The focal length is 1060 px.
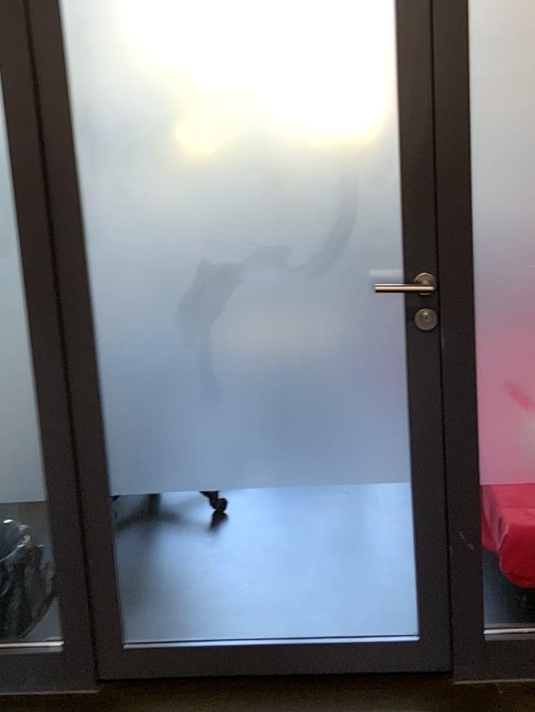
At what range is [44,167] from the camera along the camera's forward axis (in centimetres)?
244

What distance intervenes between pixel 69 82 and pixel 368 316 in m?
0.90

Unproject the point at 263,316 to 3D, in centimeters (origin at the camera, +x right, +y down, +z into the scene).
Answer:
(-1, -9, 257)

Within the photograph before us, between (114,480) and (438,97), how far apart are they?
4.02 feet

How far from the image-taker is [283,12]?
7.76 feet

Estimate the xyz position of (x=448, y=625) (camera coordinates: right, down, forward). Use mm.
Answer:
(448, 668, 2762)

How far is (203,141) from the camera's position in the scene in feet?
8.03

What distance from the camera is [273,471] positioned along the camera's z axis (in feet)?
8.79

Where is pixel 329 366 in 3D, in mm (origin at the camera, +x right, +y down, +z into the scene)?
(148, 24, 2607)

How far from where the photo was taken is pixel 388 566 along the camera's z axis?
10.7 ft

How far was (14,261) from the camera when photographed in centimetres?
251

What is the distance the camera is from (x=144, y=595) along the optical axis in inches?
125

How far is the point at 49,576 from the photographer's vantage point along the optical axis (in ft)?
9.14

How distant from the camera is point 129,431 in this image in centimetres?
266
